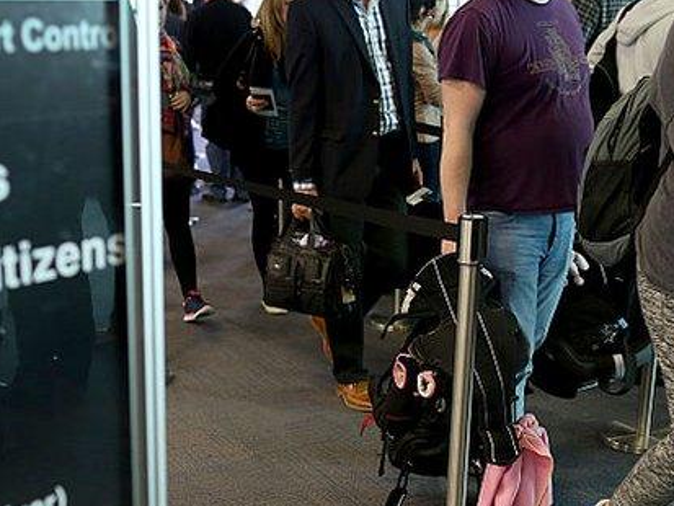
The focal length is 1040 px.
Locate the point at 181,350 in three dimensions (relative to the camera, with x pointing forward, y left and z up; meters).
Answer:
(4.71, 0.71, -0.45)

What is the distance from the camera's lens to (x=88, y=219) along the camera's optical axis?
1.10 meters

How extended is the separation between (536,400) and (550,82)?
5.61 ft

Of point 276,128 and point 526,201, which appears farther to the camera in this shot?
point 276,128

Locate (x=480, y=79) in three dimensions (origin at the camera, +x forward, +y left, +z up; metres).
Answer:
(2.82, -0.37, 0.45)

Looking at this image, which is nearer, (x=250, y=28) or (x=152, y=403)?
(x=152, y=403)

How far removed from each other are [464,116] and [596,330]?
3.04 feet

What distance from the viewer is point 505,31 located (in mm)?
2819

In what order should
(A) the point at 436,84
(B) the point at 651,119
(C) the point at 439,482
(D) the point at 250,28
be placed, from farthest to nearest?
(D) the point at 250,28 → (A) the point at 436,84 → (C) the point at 439,482 → (B) the point at 651,119

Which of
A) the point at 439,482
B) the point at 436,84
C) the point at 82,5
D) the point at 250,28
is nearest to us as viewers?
the point at 82,5

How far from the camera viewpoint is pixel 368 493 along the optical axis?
3279 millimetres

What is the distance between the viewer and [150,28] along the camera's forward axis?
1110 mm

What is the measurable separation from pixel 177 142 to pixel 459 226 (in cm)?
314

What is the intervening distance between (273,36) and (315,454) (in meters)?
2.07

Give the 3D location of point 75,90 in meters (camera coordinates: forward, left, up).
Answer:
(1.06, 0.27, 0.17)

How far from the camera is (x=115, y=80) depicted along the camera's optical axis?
1098 millimetres

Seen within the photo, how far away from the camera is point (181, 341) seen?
4.83 m

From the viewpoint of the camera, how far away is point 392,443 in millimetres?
2897

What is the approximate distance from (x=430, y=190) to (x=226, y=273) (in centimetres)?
217

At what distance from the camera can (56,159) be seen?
1.05 m

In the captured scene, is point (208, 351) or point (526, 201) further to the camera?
point (208, 351)

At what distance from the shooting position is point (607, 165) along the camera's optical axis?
279 cm

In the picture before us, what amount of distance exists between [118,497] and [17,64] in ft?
1.68
